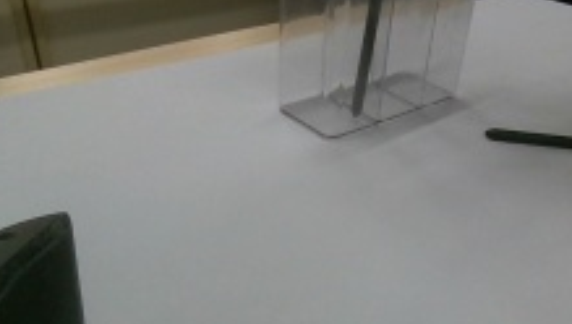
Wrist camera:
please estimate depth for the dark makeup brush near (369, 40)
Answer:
It's roughly 343 millimetres from the lens.
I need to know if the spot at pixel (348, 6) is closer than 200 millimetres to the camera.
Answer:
nope
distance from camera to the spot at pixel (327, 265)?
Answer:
Close to 258 millimetres.
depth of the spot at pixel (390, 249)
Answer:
It's about 269 millimetres away.
